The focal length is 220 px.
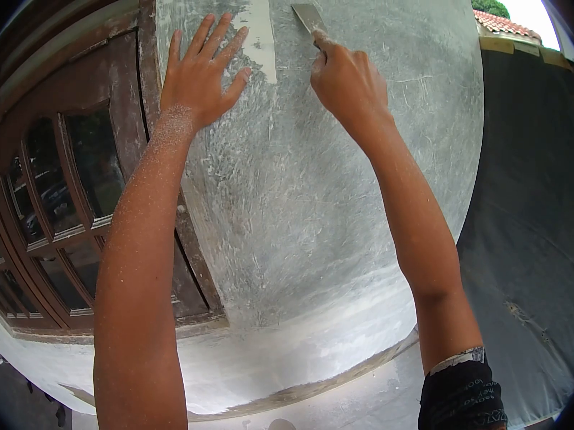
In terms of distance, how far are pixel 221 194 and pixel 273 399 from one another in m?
1.215

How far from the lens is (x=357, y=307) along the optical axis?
2.047ft

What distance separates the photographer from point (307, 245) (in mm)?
439

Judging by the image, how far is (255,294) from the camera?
0.453 m

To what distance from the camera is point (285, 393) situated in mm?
907

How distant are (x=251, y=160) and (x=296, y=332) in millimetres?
501

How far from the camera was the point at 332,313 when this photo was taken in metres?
0.590

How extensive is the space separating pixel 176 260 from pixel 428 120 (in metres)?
0.636

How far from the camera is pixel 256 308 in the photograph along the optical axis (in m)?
0.477

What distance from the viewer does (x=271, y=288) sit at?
1.507 ft

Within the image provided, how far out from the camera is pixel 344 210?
0.432m

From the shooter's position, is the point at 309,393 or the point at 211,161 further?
the point at 309,393

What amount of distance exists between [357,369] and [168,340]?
1.350 m

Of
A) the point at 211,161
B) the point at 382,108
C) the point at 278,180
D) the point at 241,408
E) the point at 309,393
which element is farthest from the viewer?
the point at 309,393

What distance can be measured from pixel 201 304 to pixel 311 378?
782mm

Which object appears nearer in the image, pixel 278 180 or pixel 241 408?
pixel 278 180

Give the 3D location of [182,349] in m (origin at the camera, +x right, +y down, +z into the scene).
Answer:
(-0.280, 0.361, 0.464)

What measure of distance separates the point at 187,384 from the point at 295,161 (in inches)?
33.03

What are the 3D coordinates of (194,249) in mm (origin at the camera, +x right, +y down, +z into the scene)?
(-177, 65, 392)

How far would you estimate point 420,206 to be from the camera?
206mm

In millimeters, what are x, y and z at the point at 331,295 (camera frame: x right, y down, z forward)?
(118, 213, 546)

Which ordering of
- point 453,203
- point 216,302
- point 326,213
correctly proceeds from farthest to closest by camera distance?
1. point 453,203
2. point 216,302
3. point 326,213

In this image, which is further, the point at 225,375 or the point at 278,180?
the point at 225,375
